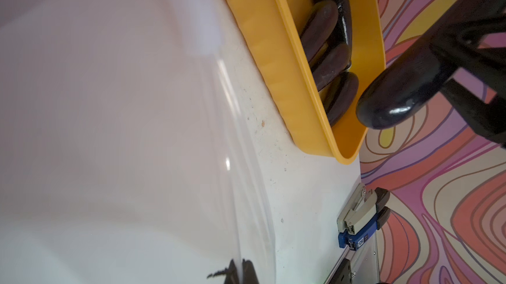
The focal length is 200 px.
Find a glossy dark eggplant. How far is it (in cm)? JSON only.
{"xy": [333, 60], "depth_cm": 28.7}
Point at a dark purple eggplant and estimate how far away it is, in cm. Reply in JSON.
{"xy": [322, 23], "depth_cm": 27.5}
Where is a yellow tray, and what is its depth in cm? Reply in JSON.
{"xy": [271, 12], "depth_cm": 17.6}
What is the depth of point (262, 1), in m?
0.17
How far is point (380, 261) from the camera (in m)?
0.60
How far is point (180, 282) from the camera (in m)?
0.18
